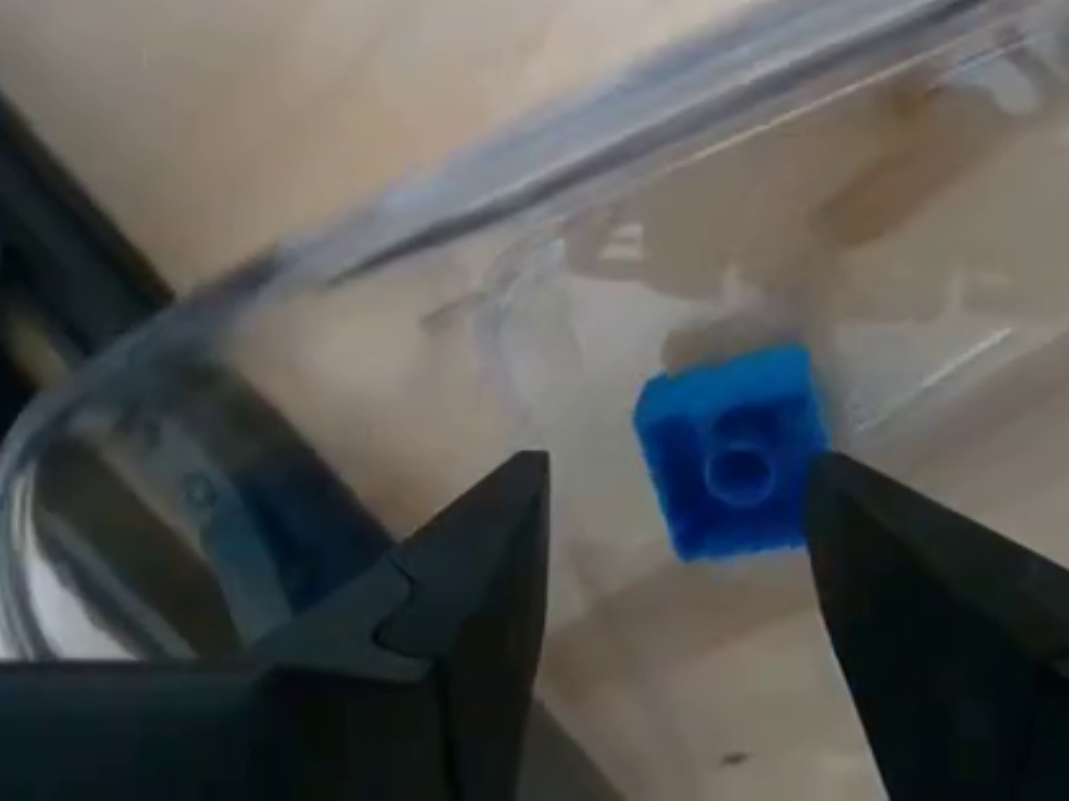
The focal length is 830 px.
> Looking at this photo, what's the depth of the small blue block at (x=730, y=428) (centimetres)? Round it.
Somewhere near 15 centimetres.
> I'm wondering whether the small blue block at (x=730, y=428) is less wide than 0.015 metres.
no
